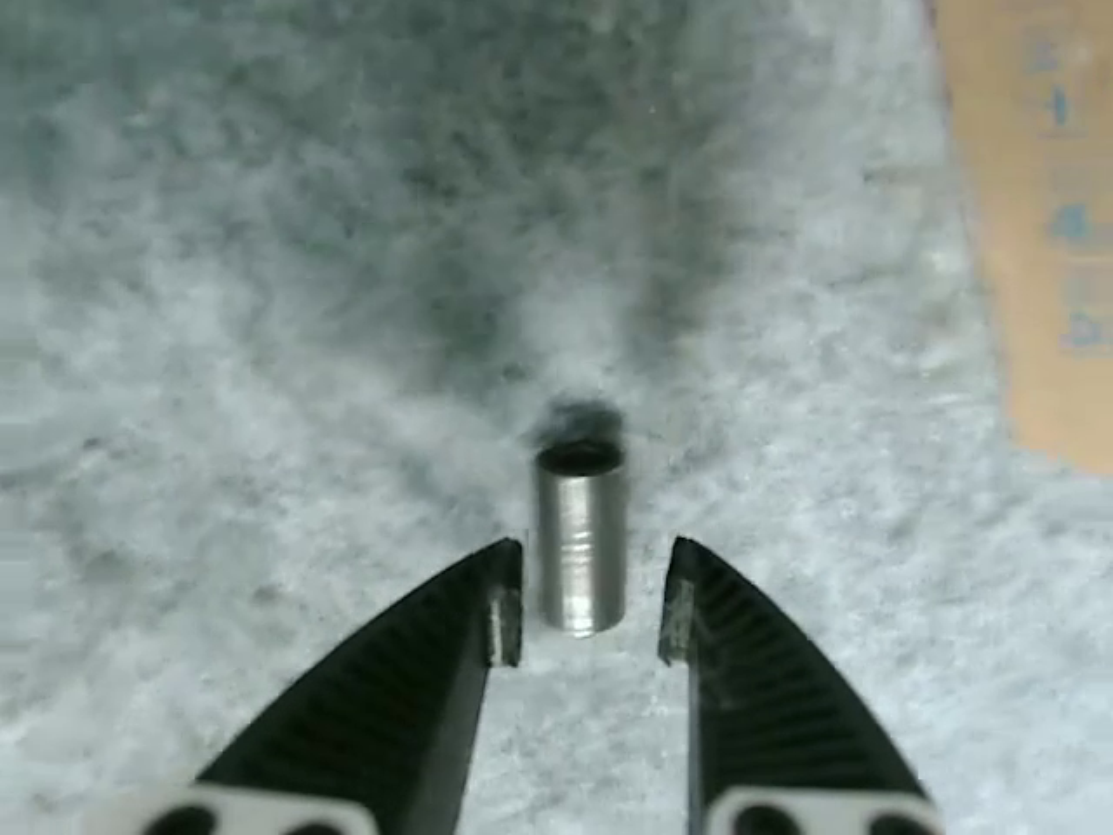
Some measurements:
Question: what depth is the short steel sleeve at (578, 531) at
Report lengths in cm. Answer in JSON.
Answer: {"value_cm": 14.5}

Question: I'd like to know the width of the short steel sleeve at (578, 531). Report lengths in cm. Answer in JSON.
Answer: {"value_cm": 1.8}

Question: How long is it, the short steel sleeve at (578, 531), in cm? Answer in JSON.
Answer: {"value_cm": 3.8}

